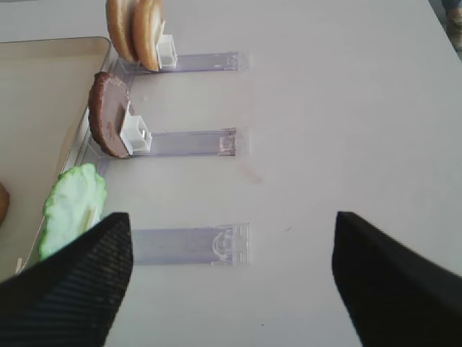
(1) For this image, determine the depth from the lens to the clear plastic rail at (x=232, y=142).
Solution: 41.4 centimetres
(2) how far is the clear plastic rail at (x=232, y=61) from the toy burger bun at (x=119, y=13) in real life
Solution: 15.9 centimetres
